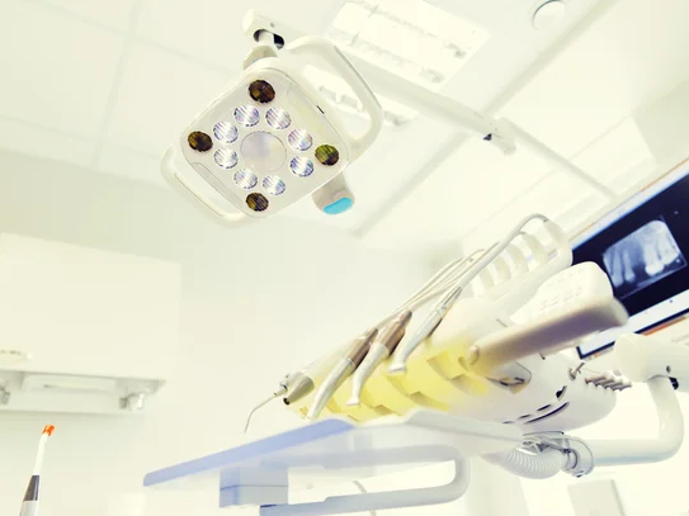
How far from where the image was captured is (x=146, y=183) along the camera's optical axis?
2286mm

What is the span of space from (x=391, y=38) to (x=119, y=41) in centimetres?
90

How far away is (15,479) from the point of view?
1604 millimetres

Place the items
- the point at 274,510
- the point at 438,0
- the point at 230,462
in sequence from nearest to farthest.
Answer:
1. the point at 230,462
2. the point at 274,510
3. the point at 438,0

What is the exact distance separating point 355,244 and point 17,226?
5.12 feet

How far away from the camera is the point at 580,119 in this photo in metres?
2.03

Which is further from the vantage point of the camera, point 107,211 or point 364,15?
point 107,211

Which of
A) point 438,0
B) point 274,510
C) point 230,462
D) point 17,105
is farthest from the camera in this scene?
point 17,105

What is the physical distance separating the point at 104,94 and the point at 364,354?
1.66m

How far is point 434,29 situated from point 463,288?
4.33ft

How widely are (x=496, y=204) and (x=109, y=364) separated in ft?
6.25

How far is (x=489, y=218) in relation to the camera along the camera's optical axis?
267 cm

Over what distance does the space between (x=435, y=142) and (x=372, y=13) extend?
68cm

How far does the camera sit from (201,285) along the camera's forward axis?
2.20 meters

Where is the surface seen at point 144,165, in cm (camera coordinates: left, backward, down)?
(87, -218, -40)

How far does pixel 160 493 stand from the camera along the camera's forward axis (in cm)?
177

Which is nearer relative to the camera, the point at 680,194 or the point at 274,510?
the point at 274,510

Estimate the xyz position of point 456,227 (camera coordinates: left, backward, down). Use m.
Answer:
(-0.61, -2.74, -0.17)

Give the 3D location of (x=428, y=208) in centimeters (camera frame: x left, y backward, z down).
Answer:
(-43, -254, -25)

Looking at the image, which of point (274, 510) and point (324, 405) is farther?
point (274, 510)

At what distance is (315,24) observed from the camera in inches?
64.3

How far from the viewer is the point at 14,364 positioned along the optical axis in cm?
147

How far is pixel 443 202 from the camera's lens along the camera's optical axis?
98.4 inches
